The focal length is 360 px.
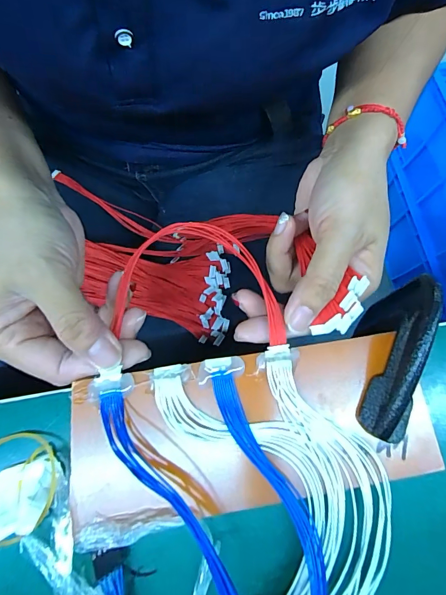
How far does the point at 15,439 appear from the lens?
0.226m

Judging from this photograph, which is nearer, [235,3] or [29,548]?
[235,3]

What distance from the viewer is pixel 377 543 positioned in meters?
0.206

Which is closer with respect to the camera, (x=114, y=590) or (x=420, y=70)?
(x=114, y=590)

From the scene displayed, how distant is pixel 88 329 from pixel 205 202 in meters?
0.205

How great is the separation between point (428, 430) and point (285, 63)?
239mm

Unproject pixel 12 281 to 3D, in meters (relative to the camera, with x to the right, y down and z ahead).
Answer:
(-0.114, -0.011, 0.207)

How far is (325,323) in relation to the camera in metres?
0.218

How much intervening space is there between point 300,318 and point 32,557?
0.175 meters

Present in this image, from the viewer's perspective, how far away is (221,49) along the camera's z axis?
20.0cm

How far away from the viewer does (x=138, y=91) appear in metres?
0.228

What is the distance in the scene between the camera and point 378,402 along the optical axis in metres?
0.210

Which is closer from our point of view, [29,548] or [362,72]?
[29,548]

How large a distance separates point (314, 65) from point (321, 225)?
0.383ft

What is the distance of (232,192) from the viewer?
1.189 ft

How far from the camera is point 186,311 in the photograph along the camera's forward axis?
0.337 metres

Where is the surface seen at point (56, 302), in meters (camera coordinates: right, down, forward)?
(-0.086, 0.000, 0.200)

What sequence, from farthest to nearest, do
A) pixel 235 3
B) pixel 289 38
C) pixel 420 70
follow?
pixel 420 70
pixel 289 38
pixel 235 3

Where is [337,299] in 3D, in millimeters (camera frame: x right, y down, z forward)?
(69, 0, 214)

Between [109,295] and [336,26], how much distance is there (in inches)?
8.90

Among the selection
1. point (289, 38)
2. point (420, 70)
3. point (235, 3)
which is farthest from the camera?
point (420, 70)

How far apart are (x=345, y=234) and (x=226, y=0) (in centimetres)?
15.1

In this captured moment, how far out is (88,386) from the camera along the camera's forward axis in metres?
0.219
